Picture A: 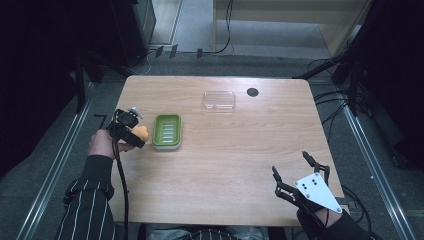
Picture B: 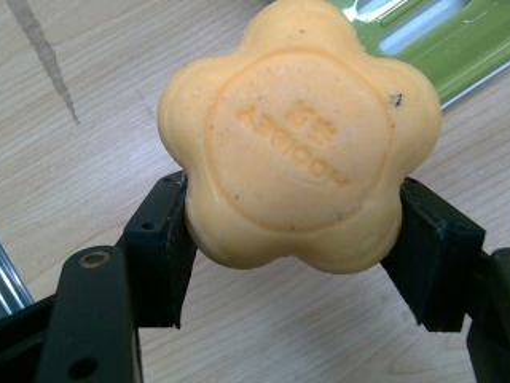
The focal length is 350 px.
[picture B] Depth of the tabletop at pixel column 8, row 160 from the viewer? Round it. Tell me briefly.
That's 0.18 metres.
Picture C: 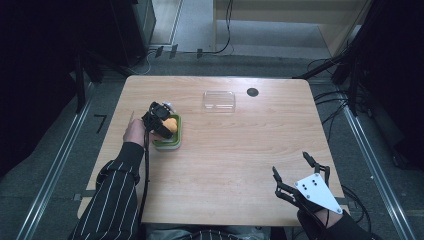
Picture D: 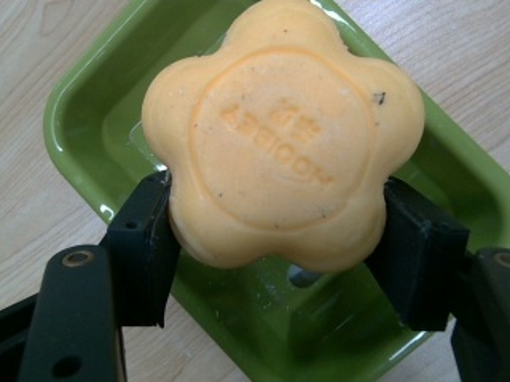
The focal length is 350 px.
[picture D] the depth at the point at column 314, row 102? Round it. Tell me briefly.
0.06 metres from the camera.
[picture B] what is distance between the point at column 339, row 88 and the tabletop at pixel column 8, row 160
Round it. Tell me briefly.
Somewhere around 0.19 metres.
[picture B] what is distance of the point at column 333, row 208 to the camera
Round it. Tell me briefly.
0.06 metres, roughly.
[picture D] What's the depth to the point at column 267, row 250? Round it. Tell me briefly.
0.06 metres from the camera.
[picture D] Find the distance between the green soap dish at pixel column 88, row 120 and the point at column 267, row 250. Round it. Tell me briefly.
Close to 0.08 metres.
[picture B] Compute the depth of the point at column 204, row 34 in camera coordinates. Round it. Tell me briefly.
It's 0.16 metres away.
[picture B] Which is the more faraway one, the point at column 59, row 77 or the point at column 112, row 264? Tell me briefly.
The point at column 59, row 77 sits farther back.
